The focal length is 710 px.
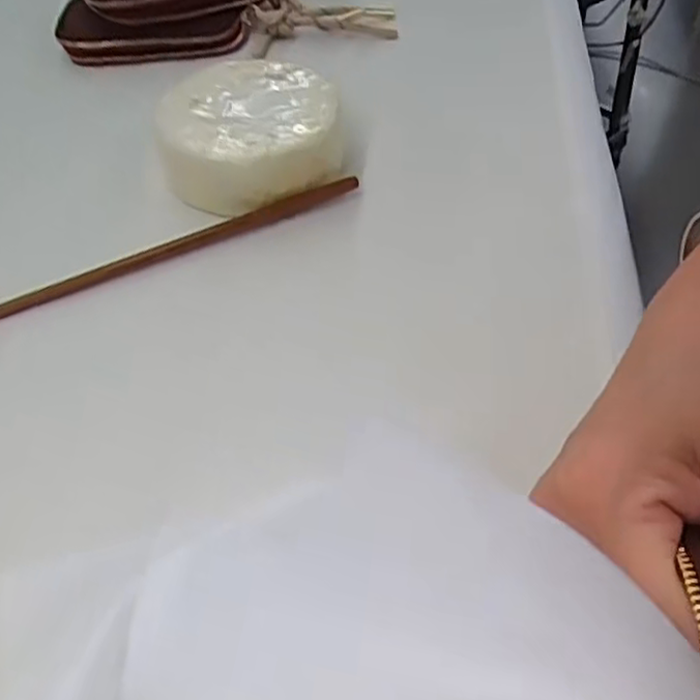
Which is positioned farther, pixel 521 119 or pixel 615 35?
pixel 615 35

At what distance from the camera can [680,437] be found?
0.18 m

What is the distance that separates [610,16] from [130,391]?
144.7cm

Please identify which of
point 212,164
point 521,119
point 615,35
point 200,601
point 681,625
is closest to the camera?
point 681,625

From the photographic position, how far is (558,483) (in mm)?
188

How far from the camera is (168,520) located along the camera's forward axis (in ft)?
0.80

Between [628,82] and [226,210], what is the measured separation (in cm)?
155.7

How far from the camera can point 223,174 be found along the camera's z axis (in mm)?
348

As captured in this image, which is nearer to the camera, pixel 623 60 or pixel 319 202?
pixel 319 202

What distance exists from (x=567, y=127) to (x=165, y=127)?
0.799 feet

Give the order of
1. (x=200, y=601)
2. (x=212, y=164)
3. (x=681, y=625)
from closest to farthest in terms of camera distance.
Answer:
(x=681, y=625) < (x=200, y=601) < (x=212, y=164)

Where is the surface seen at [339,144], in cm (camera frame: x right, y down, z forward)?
(-0.6, -10.7, 37.0)

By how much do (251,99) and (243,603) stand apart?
26.0 cm

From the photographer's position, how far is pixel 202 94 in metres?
0.37

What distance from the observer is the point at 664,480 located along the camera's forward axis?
0.18 metres

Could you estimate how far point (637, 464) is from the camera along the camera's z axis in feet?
0.59

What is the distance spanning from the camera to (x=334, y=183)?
370 millimetres

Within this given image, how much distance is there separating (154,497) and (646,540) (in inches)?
6.44

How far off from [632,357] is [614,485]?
0.203 feet

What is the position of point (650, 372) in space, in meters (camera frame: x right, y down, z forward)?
(0.087, 0.006, 0.206)

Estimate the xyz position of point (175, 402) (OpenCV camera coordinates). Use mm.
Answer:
(-75, 23, 308)

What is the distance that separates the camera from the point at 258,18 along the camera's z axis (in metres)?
0.48
